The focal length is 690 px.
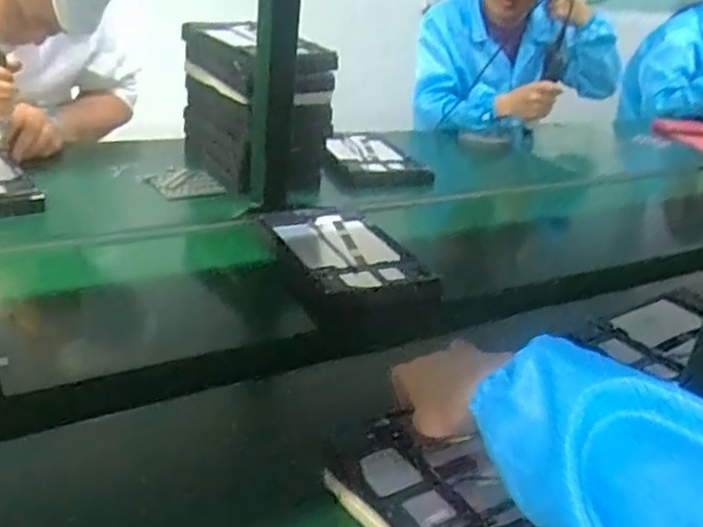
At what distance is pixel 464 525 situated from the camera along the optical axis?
0.478 metres

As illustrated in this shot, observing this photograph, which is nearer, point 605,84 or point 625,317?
point 625,317

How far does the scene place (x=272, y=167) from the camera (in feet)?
3.170

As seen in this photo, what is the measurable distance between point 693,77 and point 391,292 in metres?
1.668

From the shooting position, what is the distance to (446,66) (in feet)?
5.208

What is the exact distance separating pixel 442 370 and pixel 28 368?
0.841 m

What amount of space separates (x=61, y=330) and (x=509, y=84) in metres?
1.157

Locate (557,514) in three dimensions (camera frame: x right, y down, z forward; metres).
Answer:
(0.117, 0.142, 0.388)

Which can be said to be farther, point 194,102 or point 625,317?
point 194,102

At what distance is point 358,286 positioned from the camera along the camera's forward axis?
78.5 cm

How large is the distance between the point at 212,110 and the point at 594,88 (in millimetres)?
986

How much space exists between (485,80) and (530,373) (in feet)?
4.055

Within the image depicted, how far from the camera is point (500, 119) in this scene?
1.524 m

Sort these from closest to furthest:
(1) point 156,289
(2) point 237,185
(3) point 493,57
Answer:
1. (2) point 237,185
2. (1) point 156,289
3. (3) point 493,57

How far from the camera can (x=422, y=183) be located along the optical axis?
1196 mm

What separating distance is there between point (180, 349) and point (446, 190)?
71.0 cm

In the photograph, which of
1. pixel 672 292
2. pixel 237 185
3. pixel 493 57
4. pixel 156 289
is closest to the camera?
pixel 672 292

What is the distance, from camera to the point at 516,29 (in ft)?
5.109

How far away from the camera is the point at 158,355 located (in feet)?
4.264

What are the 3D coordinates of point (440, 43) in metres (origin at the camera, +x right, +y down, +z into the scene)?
(0.207, -0.513, 1.598)

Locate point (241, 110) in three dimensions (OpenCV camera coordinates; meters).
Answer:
(-0.167, -0.232, 1.039)

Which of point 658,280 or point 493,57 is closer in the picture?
point 658,280

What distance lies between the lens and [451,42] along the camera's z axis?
158.8 cm
